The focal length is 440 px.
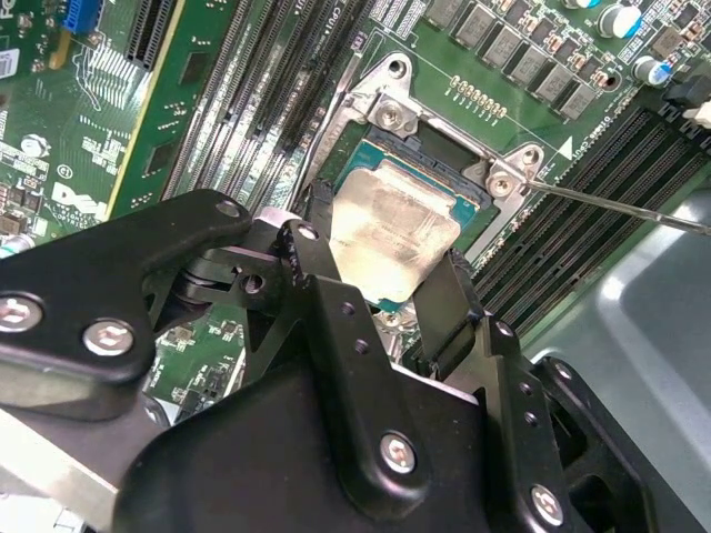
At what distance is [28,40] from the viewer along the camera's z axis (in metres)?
0.11

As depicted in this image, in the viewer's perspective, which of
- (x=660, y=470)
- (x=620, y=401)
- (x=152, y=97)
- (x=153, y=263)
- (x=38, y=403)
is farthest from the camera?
(x=620, y=401)

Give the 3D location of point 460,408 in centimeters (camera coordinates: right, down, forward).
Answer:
(2.1, 2.9, 8.8)

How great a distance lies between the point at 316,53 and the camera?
133 millimetres

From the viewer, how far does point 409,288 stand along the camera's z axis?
156 millimetres

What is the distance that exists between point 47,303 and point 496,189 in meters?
0.13

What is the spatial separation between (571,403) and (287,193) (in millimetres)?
110

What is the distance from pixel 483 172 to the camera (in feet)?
0.51

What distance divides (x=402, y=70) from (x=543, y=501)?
0.12 meters

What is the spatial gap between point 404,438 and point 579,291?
0.15m

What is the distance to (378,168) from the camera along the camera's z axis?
14.3 centimetres

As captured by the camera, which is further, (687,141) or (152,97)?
(687,141)

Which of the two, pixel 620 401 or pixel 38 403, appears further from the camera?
pixel 620 401

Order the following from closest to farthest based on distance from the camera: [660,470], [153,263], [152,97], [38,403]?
[38,403]
[153,263]
[152,97]
[660,470]

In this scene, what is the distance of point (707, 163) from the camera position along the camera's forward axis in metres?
0.15

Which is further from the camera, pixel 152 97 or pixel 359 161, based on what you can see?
pixel 359 161

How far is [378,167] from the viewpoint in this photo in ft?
0.47

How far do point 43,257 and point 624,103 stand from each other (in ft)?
0.54

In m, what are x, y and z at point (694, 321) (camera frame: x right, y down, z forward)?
(0.115, 0.019, 0.147)

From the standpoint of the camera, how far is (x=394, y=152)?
148 mm

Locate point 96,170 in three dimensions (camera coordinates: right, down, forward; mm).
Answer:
(-91, -33, 154)

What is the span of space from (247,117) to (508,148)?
0.290 ft

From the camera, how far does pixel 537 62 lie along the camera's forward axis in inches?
5.18
